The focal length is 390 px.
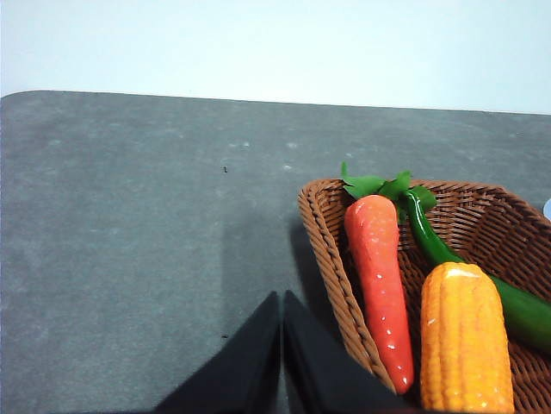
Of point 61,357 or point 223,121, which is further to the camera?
point 223,121

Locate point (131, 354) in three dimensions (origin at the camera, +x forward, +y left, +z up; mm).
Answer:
(249, 98, -94)

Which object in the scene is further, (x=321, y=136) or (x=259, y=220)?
(x=321, y=136)

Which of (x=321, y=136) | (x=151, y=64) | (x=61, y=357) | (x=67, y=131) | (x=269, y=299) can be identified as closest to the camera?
(x=269, y=299)

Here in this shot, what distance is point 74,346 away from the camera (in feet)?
0.821

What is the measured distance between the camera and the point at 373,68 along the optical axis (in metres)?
0.741

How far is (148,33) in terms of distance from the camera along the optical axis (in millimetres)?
655

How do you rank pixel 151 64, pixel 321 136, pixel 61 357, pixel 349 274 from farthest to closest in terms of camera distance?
pixel 151 64 > pixel 321 136 > pixel 349 274 > pixel 61 357

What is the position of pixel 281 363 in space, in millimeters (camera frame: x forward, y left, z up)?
(116, 1, -46)

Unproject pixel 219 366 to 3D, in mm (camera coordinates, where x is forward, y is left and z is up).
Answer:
(81, 14, -33)

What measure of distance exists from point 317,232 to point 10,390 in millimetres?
203

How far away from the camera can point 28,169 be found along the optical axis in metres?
0.437

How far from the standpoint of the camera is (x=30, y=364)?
237mm

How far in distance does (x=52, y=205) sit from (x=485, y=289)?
0.378 meters

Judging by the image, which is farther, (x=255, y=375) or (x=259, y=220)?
(x=259, y=220)

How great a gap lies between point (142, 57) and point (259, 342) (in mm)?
693

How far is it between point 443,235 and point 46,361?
0.322 meters

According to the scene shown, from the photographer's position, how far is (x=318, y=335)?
0.312 ft

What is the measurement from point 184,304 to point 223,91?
52.2 cm

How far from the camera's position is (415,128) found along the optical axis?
26.85 inches

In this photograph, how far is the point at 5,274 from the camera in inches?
11.72

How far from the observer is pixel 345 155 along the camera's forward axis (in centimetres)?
55.6

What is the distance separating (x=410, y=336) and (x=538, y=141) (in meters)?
0.603
